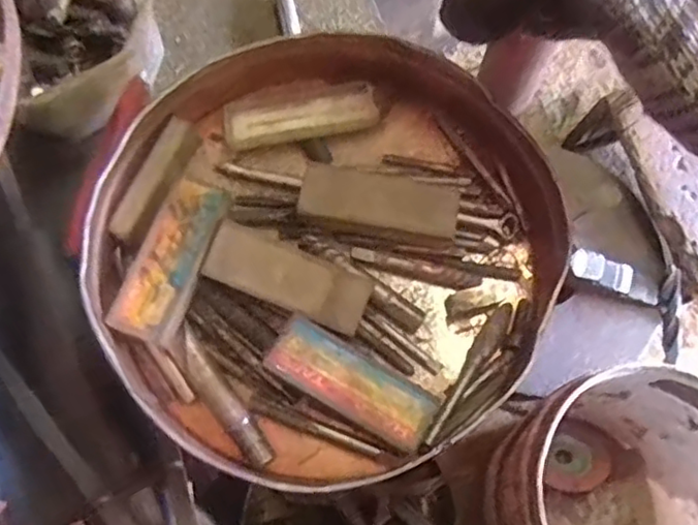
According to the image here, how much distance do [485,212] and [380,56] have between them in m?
0.09

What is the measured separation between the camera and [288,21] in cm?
41.9

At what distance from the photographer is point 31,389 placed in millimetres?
316

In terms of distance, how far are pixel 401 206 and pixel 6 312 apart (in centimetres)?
20.0

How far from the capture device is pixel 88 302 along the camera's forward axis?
0.27 m

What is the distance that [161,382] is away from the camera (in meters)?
0.29

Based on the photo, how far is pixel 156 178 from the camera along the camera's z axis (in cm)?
31.3

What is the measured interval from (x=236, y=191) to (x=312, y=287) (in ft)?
0.23

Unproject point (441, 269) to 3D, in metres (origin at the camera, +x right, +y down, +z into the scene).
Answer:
(0.044, 0.003, 0.313)

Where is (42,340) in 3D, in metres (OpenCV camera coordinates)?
(-0.154, 0.039, 0.328)

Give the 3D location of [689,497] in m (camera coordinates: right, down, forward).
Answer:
(0.303, 0.209, 0.583)

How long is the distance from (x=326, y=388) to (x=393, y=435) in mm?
35

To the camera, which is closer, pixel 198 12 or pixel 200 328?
pixel 200 328

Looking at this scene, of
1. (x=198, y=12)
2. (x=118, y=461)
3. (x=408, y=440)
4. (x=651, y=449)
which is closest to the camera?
(x=408, y=440)

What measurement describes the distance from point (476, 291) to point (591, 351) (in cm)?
35.0

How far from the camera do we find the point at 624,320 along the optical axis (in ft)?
2.02

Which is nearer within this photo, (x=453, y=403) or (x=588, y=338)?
(x=453, y=403)

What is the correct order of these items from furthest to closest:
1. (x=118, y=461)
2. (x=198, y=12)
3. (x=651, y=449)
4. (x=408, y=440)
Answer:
(x=651, y=449) → (x=198, y=12) → (x=118, y=461) → (x=408, y=440)

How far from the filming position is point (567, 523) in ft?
2.04

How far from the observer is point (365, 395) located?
28.2cm

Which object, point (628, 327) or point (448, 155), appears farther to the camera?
point (628, 327)

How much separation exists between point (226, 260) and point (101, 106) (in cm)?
14.1

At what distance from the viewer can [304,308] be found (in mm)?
292
